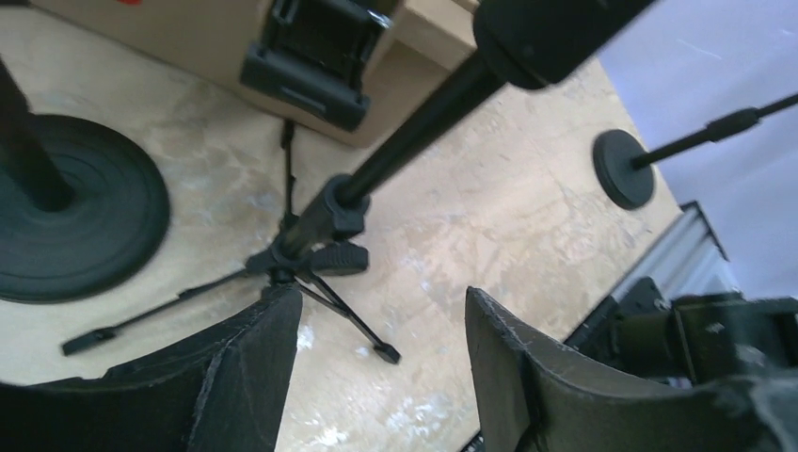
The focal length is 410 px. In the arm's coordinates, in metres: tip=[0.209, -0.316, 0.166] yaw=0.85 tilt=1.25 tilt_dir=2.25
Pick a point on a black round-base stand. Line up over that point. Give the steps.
Black round-base stand: at (75, 249)
Going straight down, the gripper lands at: (287, 336)
Error right in the picture ≈ -0.124 m
Error up in the picture ≈ 0.038 m
Picture right, in the arm's axes = (cos(yaw), sin(yaw)) = (cos(0.85), sin(0.85)) = (0.660, 0.751)
Picture up, in the arm's axes = (-sin(yaw), cos(yaw)) = (-0.751, 0.660)
Move = error right · picture right + error up · picture up = -0.124 · (0.660, 0.751) + 0.038 · (-0.751, 0.660) = (-0.110, -0.068) m
New position = tip + move = (0.209, -0.316) + (-0.110, -0.068) = (0.099, -0.384) m
Distance to move = √((-0.110)² + (-0.068)²) = 0.129 m
Lined up before moving (within 0.02 m)? 0.129 ≥ 0.02, so no
